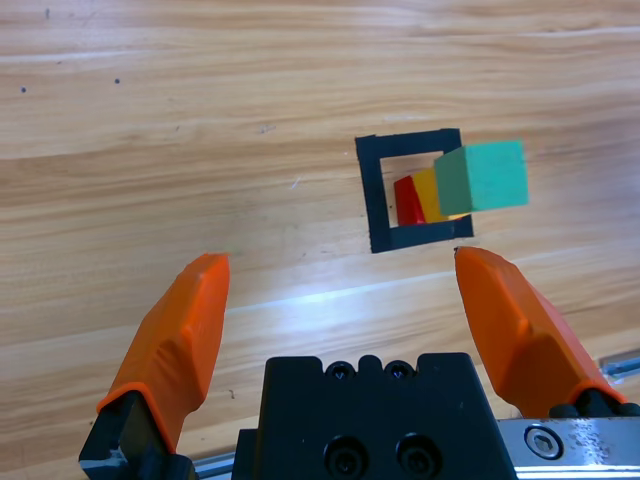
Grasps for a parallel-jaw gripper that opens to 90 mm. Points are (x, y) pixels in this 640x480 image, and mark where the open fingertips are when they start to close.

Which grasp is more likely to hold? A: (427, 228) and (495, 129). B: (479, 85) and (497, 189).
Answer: A

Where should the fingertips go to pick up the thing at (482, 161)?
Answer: [[465, 134], [485, 232]]

